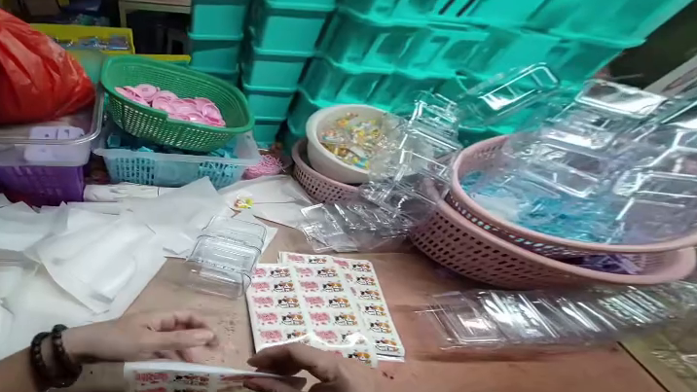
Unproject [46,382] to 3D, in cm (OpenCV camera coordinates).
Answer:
(-22.4, 20.2, 15.0)

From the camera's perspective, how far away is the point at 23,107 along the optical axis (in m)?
0.318

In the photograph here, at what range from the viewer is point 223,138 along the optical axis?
53.6 cm

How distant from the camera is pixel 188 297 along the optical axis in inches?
14.87

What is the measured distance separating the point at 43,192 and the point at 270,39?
0.530m

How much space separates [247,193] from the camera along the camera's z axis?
0.609 meters

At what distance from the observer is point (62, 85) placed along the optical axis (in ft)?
1.221

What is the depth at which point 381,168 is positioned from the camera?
61.1 cm

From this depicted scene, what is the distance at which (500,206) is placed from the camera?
25.53 inches

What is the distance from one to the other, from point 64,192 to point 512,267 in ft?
2.278

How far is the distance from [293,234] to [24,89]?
503mm

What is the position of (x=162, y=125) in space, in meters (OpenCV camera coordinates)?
(-0.258, -0.153, 0.446)

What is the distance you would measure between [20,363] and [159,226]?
0.343m

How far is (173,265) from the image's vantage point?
1.328ft

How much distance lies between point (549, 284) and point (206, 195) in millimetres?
537

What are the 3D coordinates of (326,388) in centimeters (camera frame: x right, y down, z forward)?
(-0.4, 17.8, 21.3)

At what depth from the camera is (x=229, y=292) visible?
41.9cm
